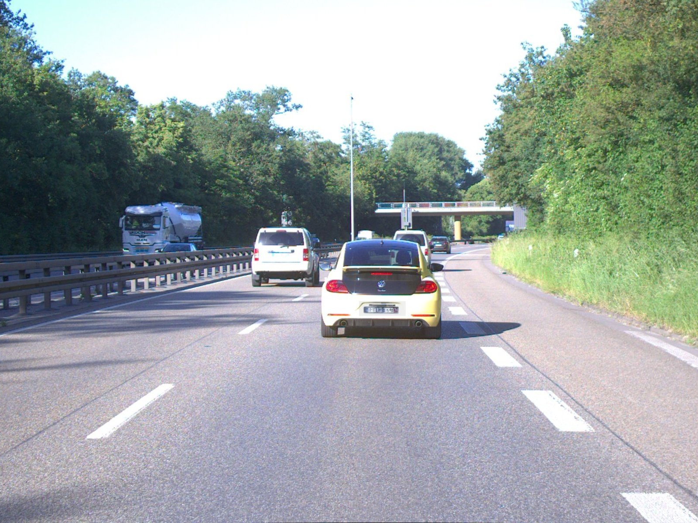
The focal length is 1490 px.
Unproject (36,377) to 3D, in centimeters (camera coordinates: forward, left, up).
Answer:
(1555, 324, -119)

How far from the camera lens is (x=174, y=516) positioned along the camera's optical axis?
8053mm

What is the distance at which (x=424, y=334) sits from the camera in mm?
20534

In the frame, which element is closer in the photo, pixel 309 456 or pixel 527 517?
pixel 527 517

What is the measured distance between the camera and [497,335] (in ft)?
74.5

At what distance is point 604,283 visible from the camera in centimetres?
3303

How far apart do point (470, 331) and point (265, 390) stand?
31.6 feet

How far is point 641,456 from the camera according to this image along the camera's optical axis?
1042 cm

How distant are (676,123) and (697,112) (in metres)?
1.41

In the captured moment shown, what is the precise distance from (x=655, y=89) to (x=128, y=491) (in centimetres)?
3383

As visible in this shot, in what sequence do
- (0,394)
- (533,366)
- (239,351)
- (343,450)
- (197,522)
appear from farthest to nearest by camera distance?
(239,351) > (533,366) > (0,394) > (343,450) > (197,522)

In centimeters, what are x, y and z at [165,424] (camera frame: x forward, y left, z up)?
(1187, 145, -128)

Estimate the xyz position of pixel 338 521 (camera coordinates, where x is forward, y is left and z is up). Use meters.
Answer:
(7.89, 0.05, -1.37)

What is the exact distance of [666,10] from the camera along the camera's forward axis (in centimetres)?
3956

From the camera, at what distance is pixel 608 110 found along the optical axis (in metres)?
47.3

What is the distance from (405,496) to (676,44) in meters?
32.9

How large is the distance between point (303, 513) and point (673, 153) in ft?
117

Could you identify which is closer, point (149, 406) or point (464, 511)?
point (464, 511)

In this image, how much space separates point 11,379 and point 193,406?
3.04m

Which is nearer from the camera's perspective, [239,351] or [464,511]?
[464,511]

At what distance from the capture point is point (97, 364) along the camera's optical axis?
1723 centimetres

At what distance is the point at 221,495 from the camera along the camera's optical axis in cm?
878

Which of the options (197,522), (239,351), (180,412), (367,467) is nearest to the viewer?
(197,522)
